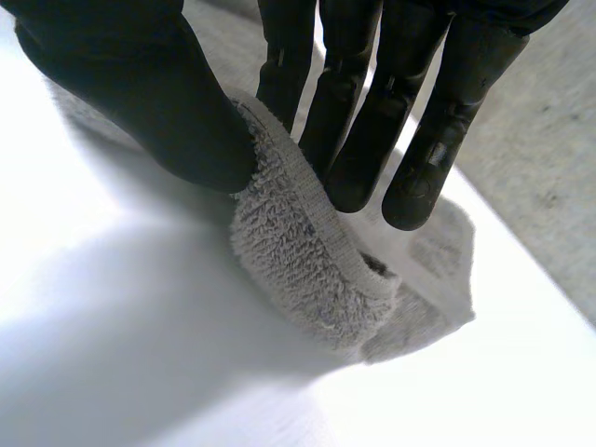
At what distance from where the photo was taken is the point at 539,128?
1.820 ft

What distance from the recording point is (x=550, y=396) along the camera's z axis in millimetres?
396

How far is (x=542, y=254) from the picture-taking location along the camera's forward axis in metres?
0.564

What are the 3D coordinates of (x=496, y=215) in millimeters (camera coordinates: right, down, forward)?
(331, -8, 598)

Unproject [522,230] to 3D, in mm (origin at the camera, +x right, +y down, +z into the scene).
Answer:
(363, 16, 579)

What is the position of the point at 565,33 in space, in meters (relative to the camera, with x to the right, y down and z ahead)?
(0.391, -0.271, 0.525)

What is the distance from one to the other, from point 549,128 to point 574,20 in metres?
0.149

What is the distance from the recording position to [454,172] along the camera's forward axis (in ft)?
2.038

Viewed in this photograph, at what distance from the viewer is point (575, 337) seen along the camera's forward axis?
48.9 centimetres

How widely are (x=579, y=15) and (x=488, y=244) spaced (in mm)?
346

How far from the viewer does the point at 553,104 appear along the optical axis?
540 mm

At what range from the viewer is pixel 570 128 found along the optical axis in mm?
530

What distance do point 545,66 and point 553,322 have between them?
0.373 m

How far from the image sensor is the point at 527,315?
1.541ft

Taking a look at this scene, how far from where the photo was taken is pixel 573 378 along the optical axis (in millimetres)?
433

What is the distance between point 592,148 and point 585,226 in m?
0.112

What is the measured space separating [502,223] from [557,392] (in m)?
0.266

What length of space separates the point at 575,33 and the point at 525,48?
0.060 m
